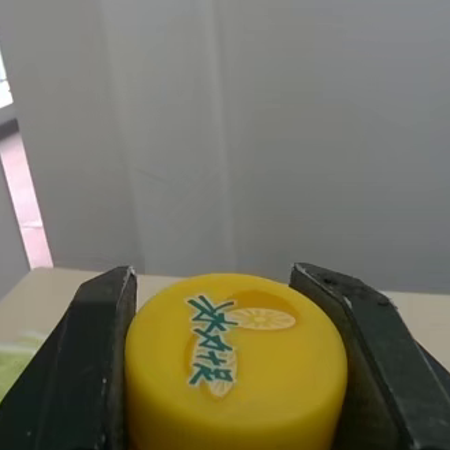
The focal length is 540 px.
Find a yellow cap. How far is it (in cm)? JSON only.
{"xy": [235, 360], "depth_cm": 7.1}
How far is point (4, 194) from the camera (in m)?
0.79
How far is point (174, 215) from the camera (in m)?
0.83
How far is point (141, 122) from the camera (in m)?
0.77
